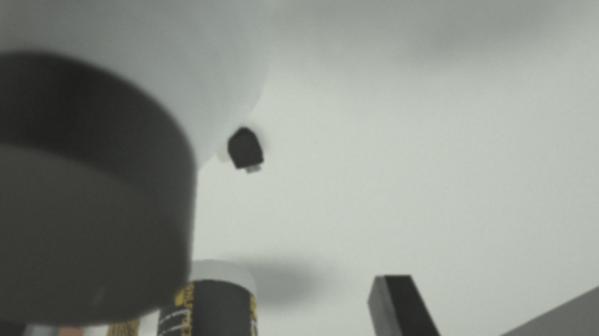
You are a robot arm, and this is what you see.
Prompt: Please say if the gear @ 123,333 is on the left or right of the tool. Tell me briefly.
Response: Left, no doubt.

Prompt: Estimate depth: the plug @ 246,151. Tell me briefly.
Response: Approximately 19 centimetres.

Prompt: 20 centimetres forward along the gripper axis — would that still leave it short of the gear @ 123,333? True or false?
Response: False.

